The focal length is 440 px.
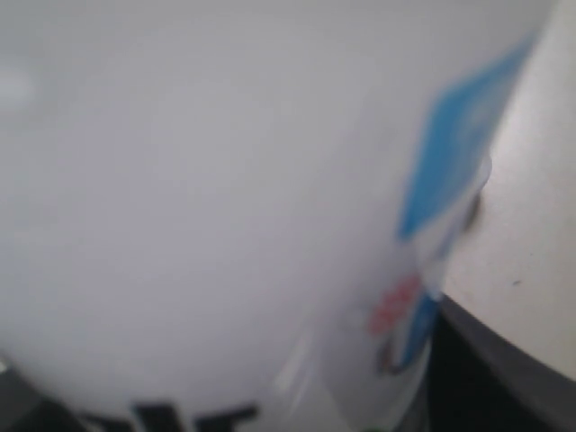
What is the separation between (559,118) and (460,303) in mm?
138

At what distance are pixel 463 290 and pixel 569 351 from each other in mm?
38

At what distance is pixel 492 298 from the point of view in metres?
0.167

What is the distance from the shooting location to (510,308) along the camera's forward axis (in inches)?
6.44

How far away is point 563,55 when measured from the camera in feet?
0.935

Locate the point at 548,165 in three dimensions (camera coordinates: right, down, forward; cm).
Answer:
(12.6, -1.5, 21.5)

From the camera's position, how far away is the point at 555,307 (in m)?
0.163

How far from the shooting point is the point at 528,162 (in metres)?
0.217

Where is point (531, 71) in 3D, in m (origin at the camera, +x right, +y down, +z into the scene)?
(0.150, -0.076, 0.274)

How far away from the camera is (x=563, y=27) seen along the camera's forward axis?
31.1cm

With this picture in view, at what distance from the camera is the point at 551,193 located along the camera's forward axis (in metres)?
0.202

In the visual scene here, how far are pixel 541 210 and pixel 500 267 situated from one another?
0.040 meters

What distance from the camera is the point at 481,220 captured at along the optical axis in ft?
0.634

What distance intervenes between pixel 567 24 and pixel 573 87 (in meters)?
0.085

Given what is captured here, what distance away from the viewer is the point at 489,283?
0.562 feet

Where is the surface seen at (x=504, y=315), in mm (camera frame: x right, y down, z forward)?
(79, 43, 162)
